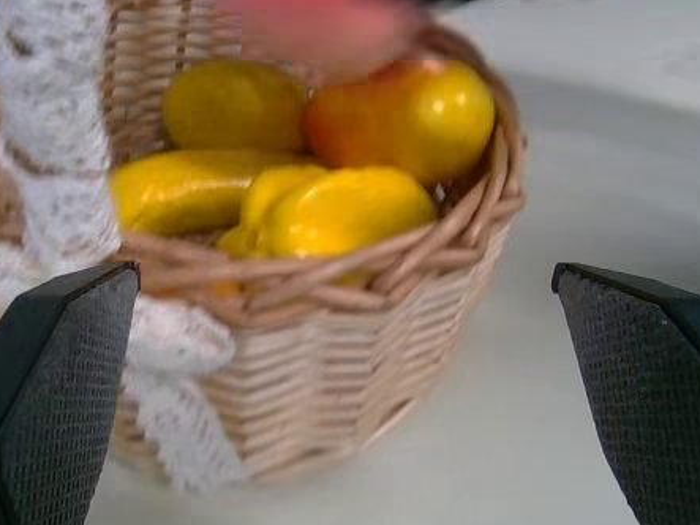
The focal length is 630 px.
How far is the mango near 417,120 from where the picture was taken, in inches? roughly 8.2in
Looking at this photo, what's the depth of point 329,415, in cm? roughly 20.2cm
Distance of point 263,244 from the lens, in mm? roughly 195mm
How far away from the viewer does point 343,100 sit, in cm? roughly 23.7cm
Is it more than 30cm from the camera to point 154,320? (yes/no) no
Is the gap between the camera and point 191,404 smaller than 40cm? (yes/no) yes
